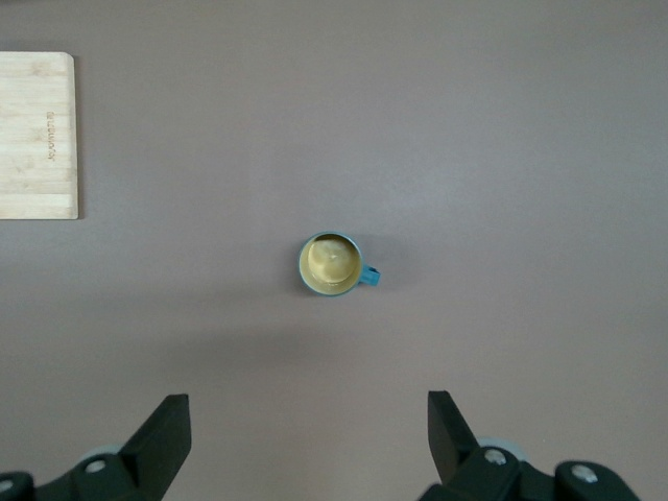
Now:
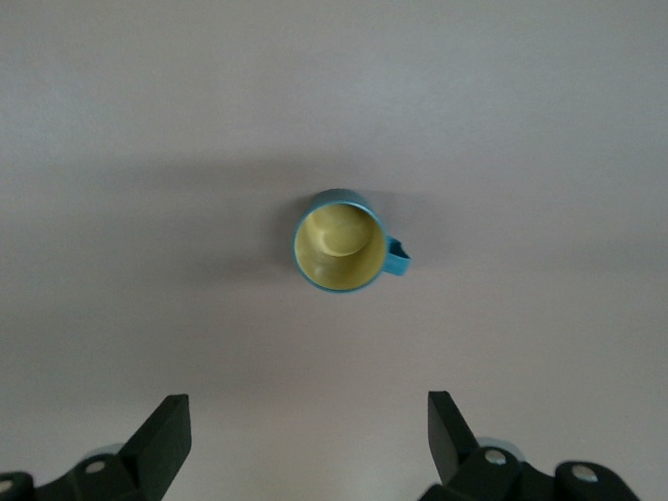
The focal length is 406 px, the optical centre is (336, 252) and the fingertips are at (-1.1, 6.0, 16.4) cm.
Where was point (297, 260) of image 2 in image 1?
[301, 269]
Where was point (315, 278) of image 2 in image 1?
[314, 286]
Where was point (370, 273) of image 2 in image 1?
[352, 283]
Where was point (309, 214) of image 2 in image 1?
[309, 242]
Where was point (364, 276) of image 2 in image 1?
[348, 285]
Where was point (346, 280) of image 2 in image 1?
[336, 285]
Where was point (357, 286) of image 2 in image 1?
[343, 292]
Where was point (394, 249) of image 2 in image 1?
[369, 269]
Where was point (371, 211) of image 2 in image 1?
[354, 242]
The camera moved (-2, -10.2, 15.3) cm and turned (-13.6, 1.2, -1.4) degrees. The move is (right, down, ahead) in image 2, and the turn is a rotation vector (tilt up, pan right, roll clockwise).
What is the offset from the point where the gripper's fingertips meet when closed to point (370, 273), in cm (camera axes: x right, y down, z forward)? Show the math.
In image 1: (352, 283)
Lens distortion: small
Without the rotation = (352, 283) rotated by (13.6, -1.2, 1.4) degrees = (344, 186)
Shift in y = 186 - 273 = -87 px
Pixels from centre = 186 - 252 = -66 px
Depth = (focal length * move down - pixels from centre * move ahead) / shift = (406 * (-10.2) - (-66) * 15.3) / (-87) = (-4141.2 - (-1009.8)) / (-87) = -3131.4 / (-87) = 36.0 cm
Right of the camera = (x - centre x) * depth / focal length = (370 - 336) * 36.0 / 406 = 3.0 cm
Down from the camera = (y - centre y) * depth / focal length = (273 - 252) * 36.0 / 406 = 1.9 cm
Offset = (right, down, depth) - fingertips = (3.0, 1.9, 36.0) - (-1.1, 6.0, 16.4) = (4.1, -4.1, 19.6) cm
Would the fingertips close on that exact spot? no
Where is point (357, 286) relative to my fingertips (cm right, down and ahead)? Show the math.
In image 1: (343, 292)
Lens distortion: small
Without the rotation = (343, 292) rotated by (13.6, -1.2, 1.4) degrees = (335, 195)
Shift in y = 195 - 286 = -91 px
Pixels from centre = 195 - 252 = -57 px
Depth = (focal length * move down - pixels from centre * move ahead) / shift = (406 * (-10.2) - (-57) * 15.3) / (-91) = (-4141.2 - (-872.1)) / (-91) = -3269.1 / (-91) = 35.9 cm
Right of the camera = (x - centre x) * depth / focal length = (357 - 336) * 35.9 / 406 = 1.9 cm
Down from the camera = (y - centre y) * depth / focal length = (286 - 252) * 35.9 / 406 = 3.0 cm
Offset = (right, down, depth) - fingertips = (1.9, 3.0, 35.9) - (-1.1, 6.0, 16.4) = (3.0, -3.0, 19.5) cm
Would the fingertips close on that exact spot? no
